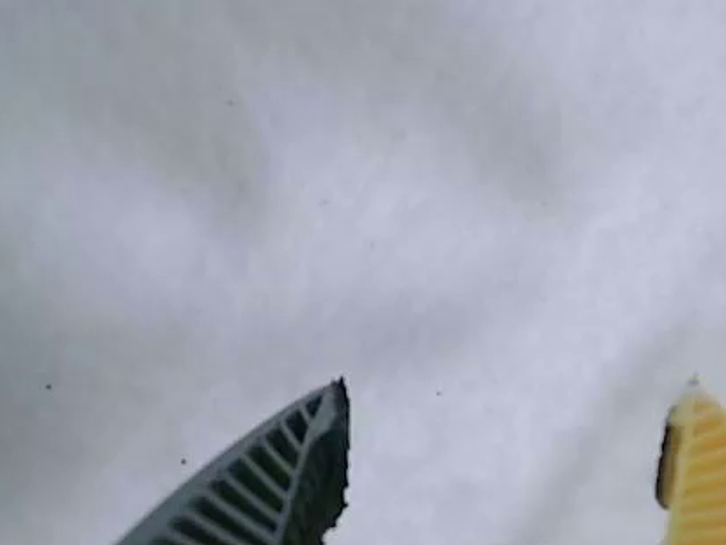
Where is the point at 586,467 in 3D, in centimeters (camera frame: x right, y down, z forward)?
(4.6, 4.0, 16.1)

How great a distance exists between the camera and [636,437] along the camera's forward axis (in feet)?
0.53

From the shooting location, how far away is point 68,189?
0.14 meters

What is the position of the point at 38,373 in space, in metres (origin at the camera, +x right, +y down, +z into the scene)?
(-0.060, 0.019, 0.152)

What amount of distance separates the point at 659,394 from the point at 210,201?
9.6cm

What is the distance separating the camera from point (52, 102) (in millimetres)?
135

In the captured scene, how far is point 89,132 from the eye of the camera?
0.14 metres

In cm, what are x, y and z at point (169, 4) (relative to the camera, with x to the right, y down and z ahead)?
(-3.0, -4.2, 12.9)

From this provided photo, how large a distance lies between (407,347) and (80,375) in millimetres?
61

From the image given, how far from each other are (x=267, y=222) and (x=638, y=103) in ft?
0.22

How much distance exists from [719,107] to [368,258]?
6.5 cm

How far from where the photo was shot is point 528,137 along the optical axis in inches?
5.50

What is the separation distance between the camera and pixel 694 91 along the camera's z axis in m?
0.13

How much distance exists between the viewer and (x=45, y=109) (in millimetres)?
135

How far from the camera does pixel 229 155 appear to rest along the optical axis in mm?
137

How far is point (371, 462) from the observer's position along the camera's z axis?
0.16 metres

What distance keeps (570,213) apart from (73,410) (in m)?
0.10

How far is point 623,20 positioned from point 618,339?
0.06 m
